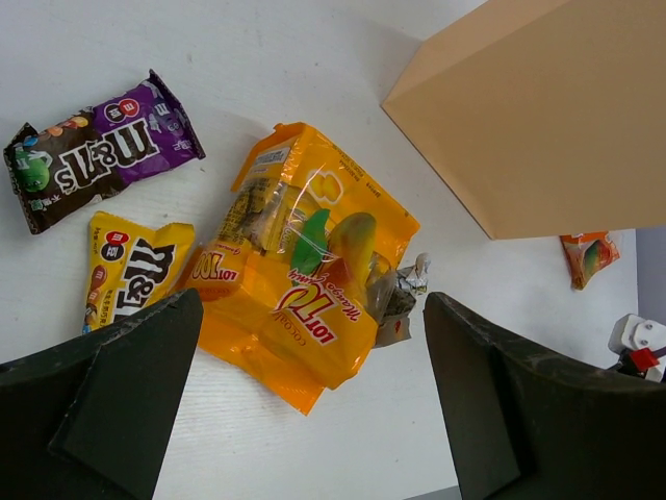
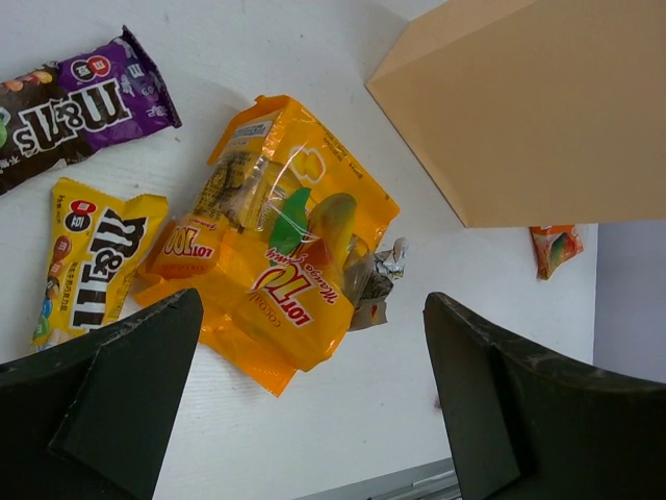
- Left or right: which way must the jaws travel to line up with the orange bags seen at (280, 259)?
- Left
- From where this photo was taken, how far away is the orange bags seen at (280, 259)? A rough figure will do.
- 24 centimetres
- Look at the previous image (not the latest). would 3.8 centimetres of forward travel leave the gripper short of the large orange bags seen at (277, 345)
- Yes
